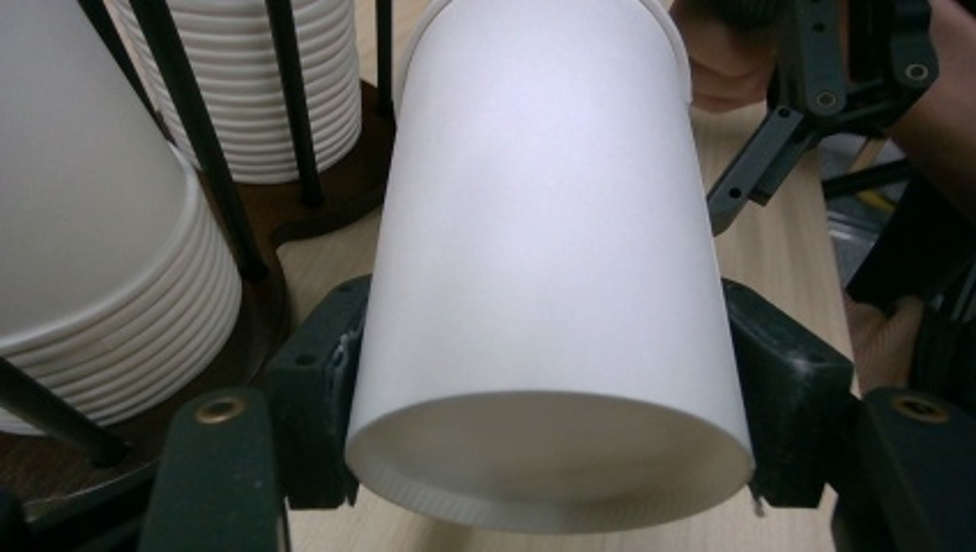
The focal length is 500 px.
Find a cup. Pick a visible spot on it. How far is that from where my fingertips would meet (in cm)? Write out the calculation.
Where the fingertips would meet: pixel (531, 309), depth ≈ 11.4 cm
Cup: pixel (542, 265), depth ≈ 5.9 cm
Ahead = object depth - fingertip depth = 5.9 - 11.4 = -5.5 cm
Right of the fingertips ≈ -0.3 cm
Down from the fingertips ≈ -0.9 cm
Total distance = √(ahead² + right² + down²) = √((-5.5)² + (-0.3)² + (-0.9)²) = 5.6 cm
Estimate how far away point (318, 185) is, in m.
0.187
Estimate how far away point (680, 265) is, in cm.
6.5
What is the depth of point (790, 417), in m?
0.065
